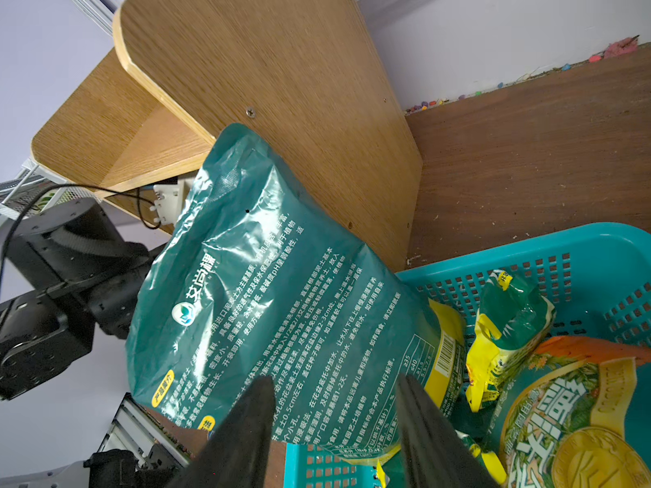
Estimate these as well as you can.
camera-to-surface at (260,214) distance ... 198 mm.
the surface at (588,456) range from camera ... 146 mm.
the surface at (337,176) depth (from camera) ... 296 mm.
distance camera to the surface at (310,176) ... 261 mm.
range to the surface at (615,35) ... 409 mm.
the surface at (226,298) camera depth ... 208 mm.
